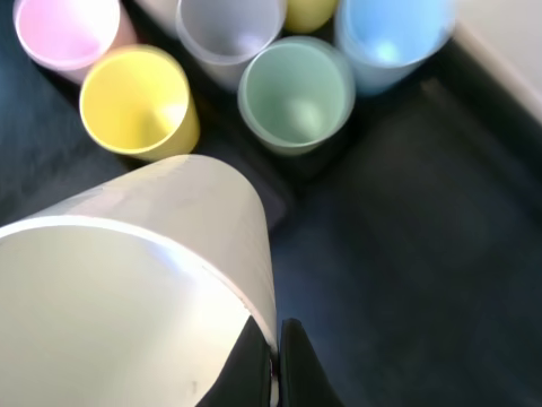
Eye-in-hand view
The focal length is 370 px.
Could you estimate how far pixel (440,213) is from the camera (metres)? Digits only.
=> 0.313
What's the camera's distance to pixel (321,23) (metres)? Digits only.
=> 0.342
How far into the scene is pixel (391,80), counting from the camera (metres)? Digits only.
=> 0.294
Pick the farther one: pixel (99,135) or pixel (72,163).
=> pixel (72,163)
Distance between pixel (440,213) and pixel (183,145) please
Report lengths in metres. Digits only.
=> 0.221
How distant is pixel (99,135) from pixel (72,163) (metres)? Digits only.
=> 0.110
What is the direct line distance between pixel (391,80) and pixel (321,23) (metres)? Digits only.
=> 0.097
